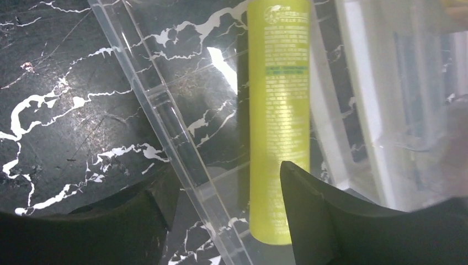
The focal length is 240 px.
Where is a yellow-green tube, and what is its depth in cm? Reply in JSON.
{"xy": [277, 16], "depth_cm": 14.6}
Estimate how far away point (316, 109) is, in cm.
21.2
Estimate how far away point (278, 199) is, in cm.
16.2
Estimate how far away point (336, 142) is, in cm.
22.8
